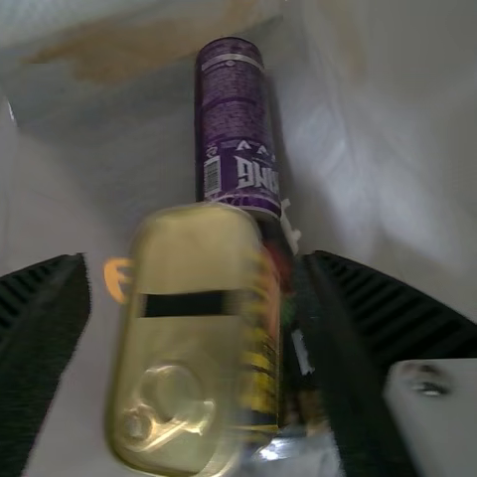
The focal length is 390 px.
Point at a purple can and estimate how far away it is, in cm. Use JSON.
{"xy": [238, 174], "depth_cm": 23.4}
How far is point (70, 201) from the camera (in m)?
0.315
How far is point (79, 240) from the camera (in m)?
0.299
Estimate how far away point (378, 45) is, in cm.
32.2
